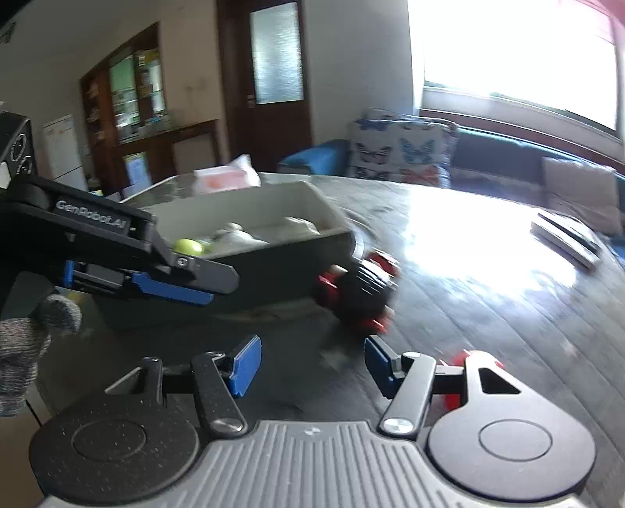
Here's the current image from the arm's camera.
Prompt: Which one is farther, camera-wise: the dark tabletop at pixel (x=488, y=296) or the spot at (x=81, y=160)?
A) the spot at (x=81, y=160)
B) the dark tabletop at pixel (x=488, y=296)
Response: A)

Prompt: Camera-to-spot at (x=420, y=364) range?
A) 4 centimetres
B) 19 centimetres
C) 9 centimetres
D) 2 centimetres
Response: C)

Prompt: What depth would a depth sensor at the camera report for the spot at (x=360, y=213)?
A) 29 centimetres
B) 48 centimetres
Response: B)

Prompt: Is it the case that the spot at (x=112, y=89) lies farther from the camera than the spot at (x=179, y=307)?
A) Yes
B) No
Response: A)

Prompt: How do the spot at (x=292, y=359) and the spot at (x=134, y=72) compare, which is closer to the camera?
A) the spot at (x=134, y=72)
B) the spot at (x=292, y=359)
Response: B)

Prompt: Next, the distance between the dark tabletop at pixel (x=488, y=296) and the spot at (x=112, y=89).
A) 493 centimetres
B) 302 centimetres
Response: A)

